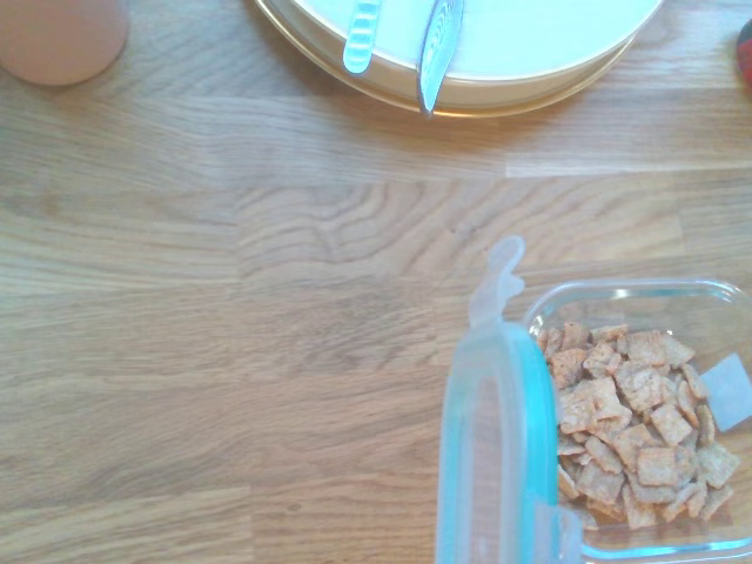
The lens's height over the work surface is 36.4 cm.
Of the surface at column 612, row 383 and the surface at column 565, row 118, the surface at column 612, row 383 is higher.
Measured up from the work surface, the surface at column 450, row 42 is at 5.4 cm.
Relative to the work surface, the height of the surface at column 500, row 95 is 3.6 cm.
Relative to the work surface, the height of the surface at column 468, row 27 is 4.6 cm.
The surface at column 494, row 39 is 4.7 cm above the work surface.
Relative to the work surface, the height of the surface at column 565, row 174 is 0.0 cm.
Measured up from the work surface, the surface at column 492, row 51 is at 4.7 cm.
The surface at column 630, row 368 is 2.0 cm above the work surface.
